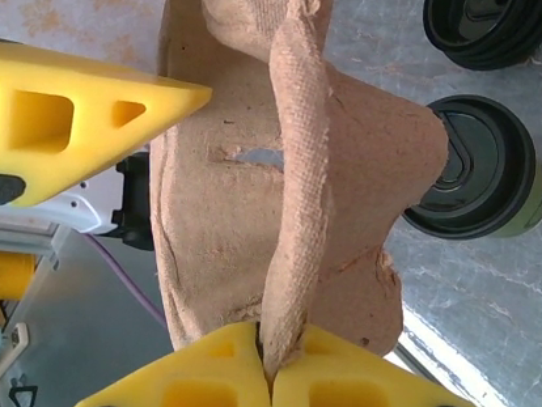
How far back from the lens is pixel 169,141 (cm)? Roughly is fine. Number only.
15

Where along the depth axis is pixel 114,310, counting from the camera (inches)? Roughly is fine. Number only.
28

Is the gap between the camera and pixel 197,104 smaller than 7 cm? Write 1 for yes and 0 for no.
0

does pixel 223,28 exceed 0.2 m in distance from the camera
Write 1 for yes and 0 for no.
0

